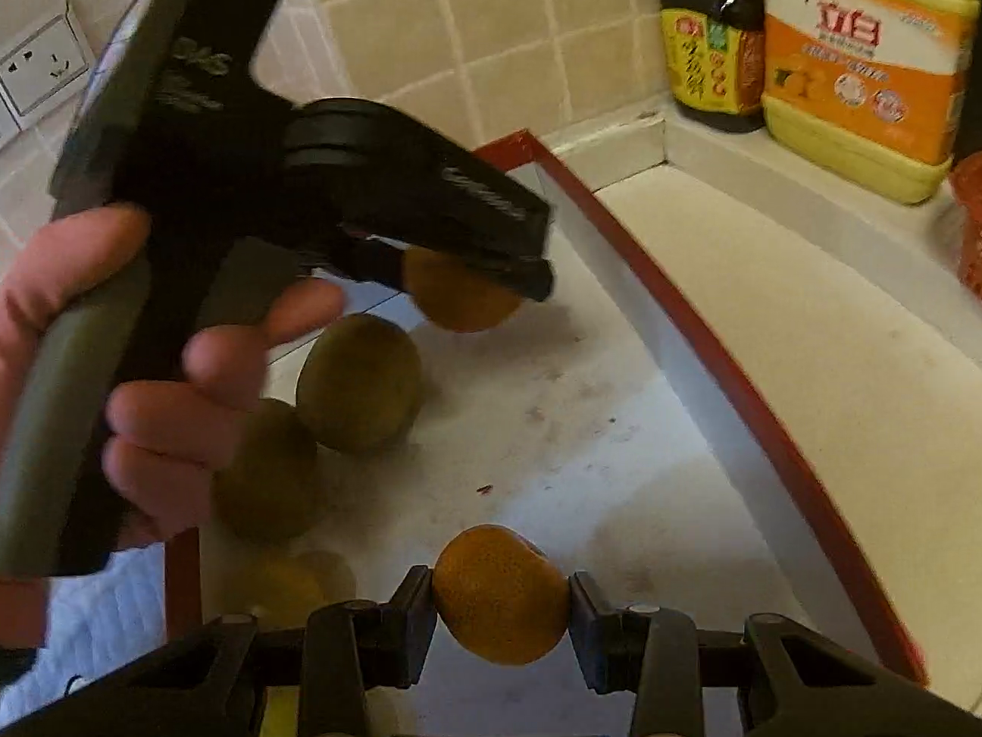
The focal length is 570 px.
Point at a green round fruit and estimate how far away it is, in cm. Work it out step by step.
Location: (359, 379)
Opposite edges: (334, 449), (389, 321)
Size in pixels = sqrt((389 - 334)**2 + (449 - 321)**2) = 139 px
Physical size ~ 6.3 cm
Distance from the camera = focal length * physical size / size in pixels = 570 * 6.3 / 139 = 25.8 cm
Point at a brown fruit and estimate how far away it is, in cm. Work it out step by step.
Location: (452, 293)
Opposite edges: (403, 266), (500, 323)
Size in pixels = sqrt((500 - 403)**2 + (323 - 266)**2) = 113 px
Physical size ~ 4.8 cm
Distance from the camera = focal length * physical size / size in pixels = 570 * 4.8 / 113 = 24.2 cm
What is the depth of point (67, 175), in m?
0.105
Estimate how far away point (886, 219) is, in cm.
29.6
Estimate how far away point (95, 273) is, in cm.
10.4
